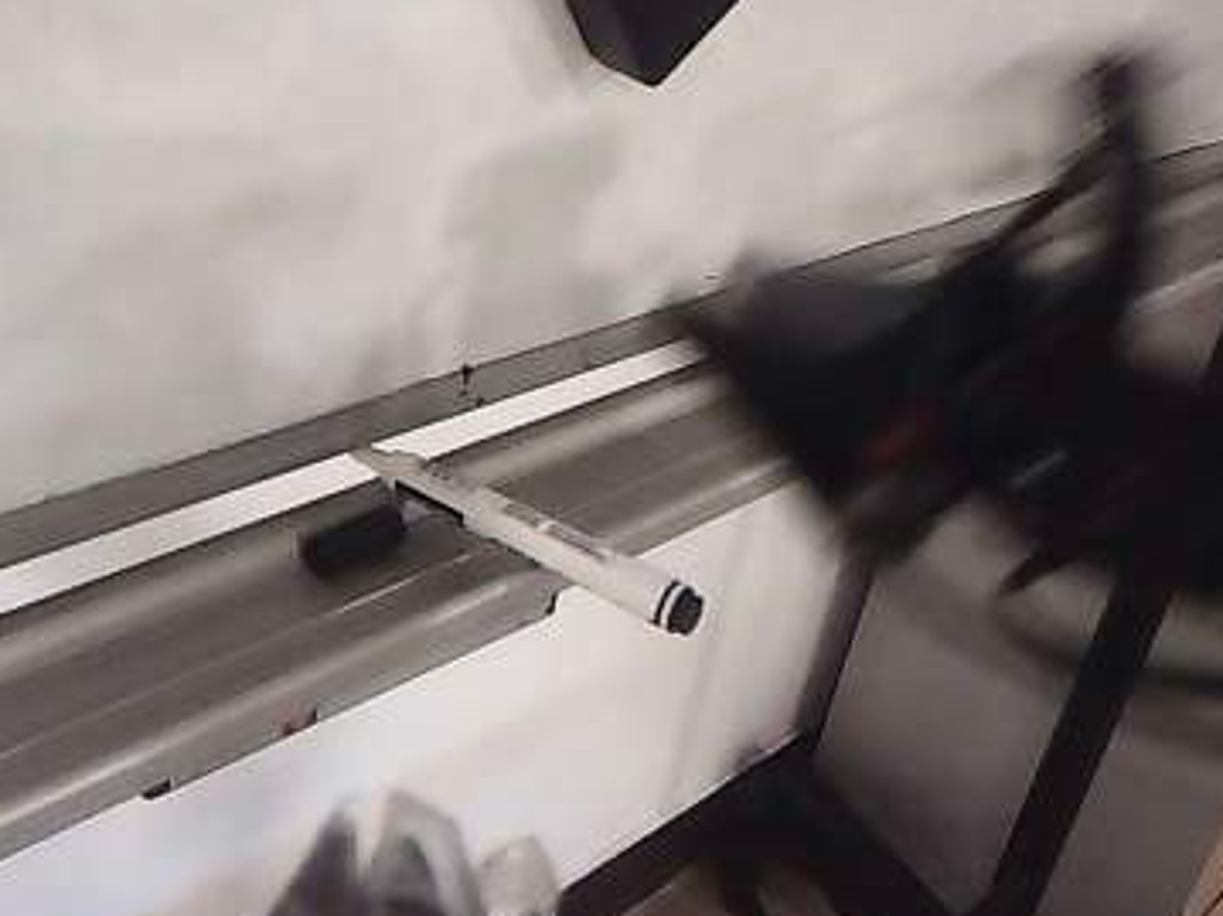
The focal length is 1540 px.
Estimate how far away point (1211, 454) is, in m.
0.358
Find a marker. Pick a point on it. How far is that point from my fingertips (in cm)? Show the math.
Where the fingertips would meet: pixel (358, 882), depth ~ 9.5 cm
Marker: pixel (621, 580), depth ~ 47.5 cm
Ahead = object depth - fingertip depth = 47.5 - 9.5 = 38.0 cm
Right of the fingertips ~ 4.4 cm
Down from the fingertips ~ 6.0 cm
Distance = sqrt(ahead**2 + right**2 + down**2) = sqrt(38.0**2 + 4.4**2 + 6.0**2) = 38.7 cm
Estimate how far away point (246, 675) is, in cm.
44.1
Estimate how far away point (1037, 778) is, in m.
1.301
